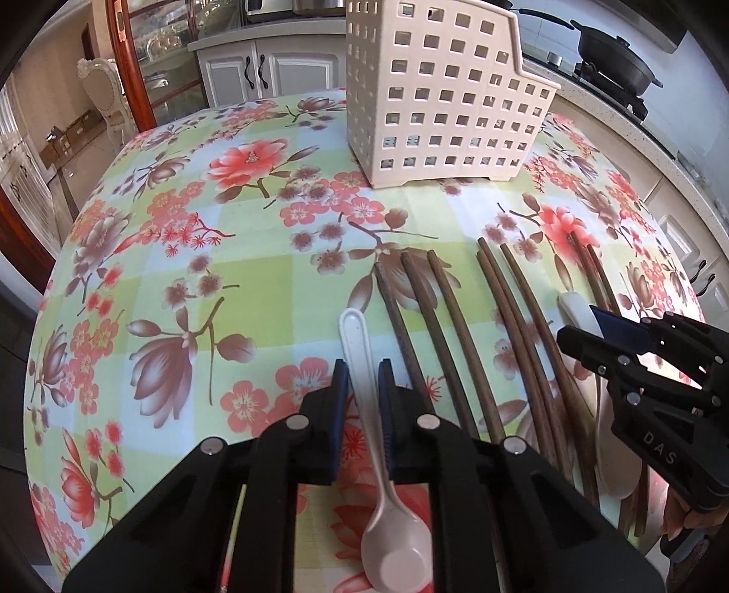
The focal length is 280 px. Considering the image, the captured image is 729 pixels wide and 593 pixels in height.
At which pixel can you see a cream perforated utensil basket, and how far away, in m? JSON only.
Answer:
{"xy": [438, 101], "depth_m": 0.139}

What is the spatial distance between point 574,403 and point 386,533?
0.412 feet

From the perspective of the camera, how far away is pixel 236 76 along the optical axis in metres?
0.680

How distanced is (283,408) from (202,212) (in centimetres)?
15.9

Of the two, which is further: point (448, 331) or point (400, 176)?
point (400, 176)

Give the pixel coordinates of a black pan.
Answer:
[615, 59]

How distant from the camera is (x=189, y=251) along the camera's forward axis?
0.165 meters

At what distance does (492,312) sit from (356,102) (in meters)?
0.171

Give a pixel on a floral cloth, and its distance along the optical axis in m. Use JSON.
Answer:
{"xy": [192, 237], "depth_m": 0.171}

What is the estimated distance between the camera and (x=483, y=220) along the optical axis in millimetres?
189

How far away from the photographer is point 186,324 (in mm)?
140

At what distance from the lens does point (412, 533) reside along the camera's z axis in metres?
0.084

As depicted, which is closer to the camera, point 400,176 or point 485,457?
point 485,457

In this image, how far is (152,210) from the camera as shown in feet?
0.612

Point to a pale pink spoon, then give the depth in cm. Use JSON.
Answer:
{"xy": [392, 538], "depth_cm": 8.2}

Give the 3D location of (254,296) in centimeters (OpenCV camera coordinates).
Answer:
(-6.2, -0.2, 15.1)

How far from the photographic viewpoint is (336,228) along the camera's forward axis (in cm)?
17.7

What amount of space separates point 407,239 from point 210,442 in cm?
15.4

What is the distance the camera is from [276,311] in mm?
147

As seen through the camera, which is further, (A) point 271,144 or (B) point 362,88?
(A) point 271,144

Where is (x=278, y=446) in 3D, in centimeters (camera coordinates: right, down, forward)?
(-2.3, 4.0, 6.7)
